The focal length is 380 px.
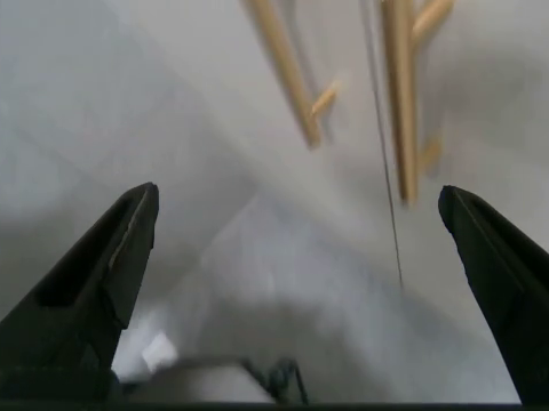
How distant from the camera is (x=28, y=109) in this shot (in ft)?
1.571

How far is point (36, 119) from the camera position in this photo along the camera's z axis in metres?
0.492

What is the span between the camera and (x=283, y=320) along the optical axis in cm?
81.1

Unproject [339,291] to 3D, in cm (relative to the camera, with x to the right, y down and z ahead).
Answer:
(13.5, 18.1, 78.6)

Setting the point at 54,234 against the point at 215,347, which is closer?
the point at 54,234

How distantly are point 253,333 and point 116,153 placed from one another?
1.580 ft

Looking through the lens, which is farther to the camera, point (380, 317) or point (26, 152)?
point (380, 317)

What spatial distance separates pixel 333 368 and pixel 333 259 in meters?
0.219

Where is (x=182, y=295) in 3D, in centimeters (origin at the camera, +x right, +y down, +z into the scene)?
(-22.9, 22.5, 94.0)

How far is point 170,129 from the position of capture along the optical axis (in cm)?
63.0

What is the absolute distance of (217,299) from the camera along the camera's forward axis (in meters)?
0.906

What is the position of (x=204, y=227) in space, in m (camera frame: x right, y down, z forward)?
(-0.153, 0.049, 0.823)

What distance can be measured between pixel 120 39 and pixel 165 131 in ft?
0.534

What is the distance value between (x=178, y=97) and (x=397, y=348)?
0.589 meters

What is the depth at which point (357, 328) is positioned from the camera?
74.1 centimetres

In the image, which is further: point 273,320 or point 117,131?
point 273,320

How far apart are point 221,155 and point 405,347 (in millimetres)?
499

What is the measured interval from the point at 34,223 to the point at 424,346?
0.684 m

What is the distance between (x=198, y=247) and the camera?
2.788 feet

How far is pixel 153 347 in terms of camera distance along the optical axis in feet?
3.105

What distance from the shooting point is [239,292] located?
88.5 centimetres
